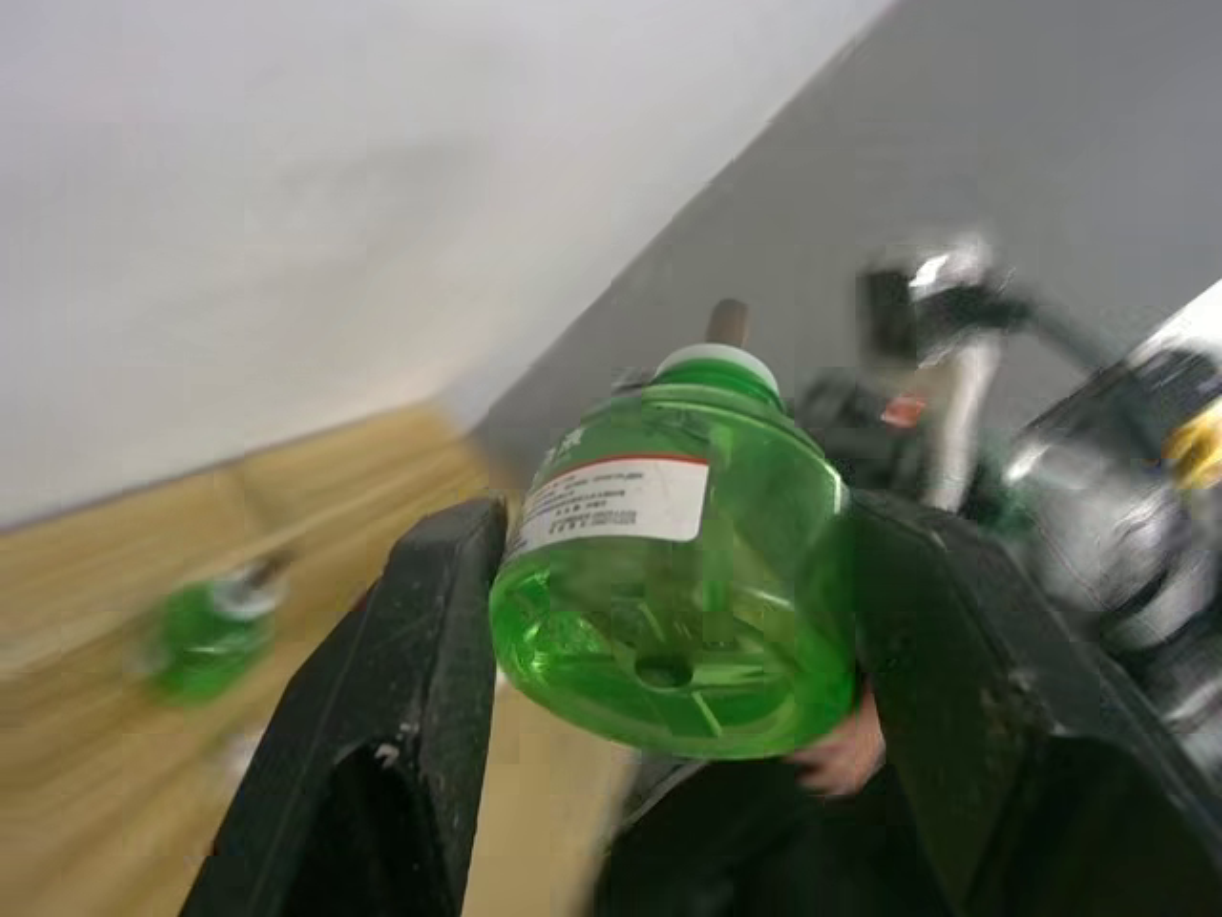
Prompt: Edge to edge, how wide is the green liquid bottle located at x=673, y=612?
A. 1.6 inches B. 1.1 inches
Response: A

